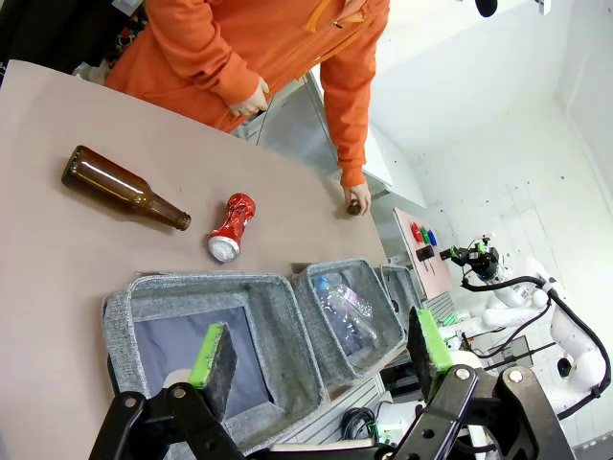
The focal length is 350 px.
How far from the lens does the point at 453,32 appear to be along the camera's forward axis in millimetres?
2017

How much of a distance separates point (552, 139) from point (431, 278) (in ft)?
7.13

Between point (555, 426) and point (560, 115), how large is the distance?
3.98 metres

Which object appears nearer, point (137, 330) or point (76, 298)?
point (76, 298)

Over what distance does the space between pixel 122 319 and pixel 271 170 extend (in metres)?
0.57

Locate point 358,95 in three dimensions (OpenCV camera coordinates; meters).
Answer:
(0.140, -0.374, 0.875)

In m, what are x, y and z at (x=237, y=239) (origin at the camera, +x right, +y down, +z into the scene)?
(-0.110, 0.007, 0.546)

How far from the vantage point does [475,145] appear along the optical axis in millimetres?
3340

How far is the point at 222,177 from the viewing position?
2.118 ft

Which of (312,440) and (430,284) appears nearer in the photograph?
(312,440)

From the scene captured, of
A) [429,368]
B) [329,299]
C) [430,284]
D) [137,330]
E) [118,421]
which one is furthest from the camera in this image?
[430,284]

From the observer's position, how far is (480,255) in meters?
0.97

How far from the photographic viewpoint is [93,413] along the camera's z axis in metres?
0.29

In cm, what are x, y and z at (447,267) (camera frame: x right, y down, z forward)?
(126.6, 29.5, 293.6)

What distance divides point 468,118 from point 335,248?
2917 mm

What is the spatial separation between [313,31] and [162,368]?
61.6cm

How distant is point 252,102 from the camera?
657 mm

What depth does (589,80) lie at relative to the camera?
2164mm

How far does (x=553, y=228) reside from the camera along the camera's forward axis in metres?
2.79

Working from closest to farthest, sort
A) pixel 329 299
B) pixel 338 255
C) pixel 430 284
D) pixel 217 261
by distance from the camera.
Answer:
pixel 217 261
pixel 329 299
pixel 338 255
pixel 430 284

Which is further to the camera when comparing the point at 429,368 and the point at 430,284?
the point at 430,284

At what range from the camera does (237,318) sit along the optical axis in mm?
528

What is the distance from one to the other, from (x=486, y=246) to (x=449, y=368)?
1017 millimetres
